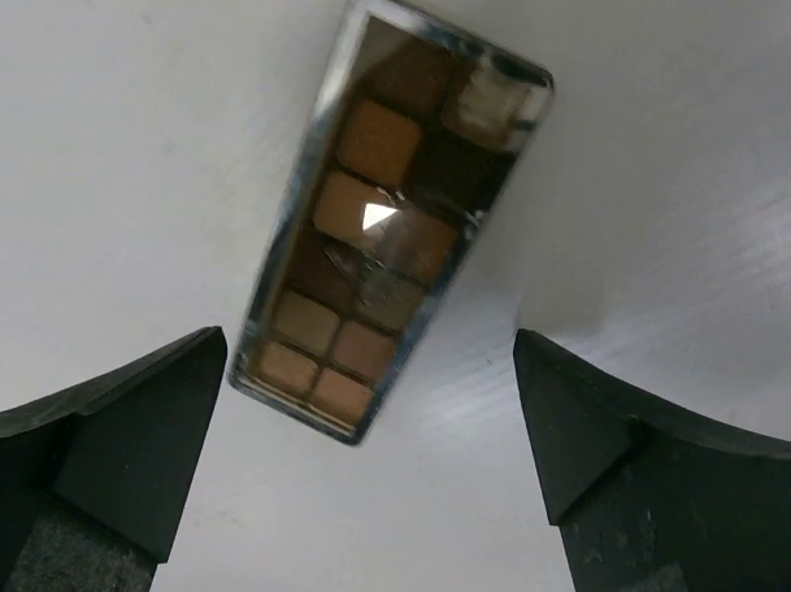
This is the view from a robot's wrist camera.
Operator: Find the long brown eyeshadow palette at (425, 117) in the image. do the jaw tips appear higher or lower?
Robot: lower
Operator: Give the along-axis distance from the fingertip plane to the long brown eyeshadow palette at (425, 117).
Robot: 32 mm
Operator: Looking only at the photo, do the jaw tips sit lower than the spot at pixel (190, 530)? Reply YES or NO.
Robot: NO
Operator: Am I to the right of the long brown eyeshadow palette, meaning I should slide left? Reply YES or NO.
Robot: NO
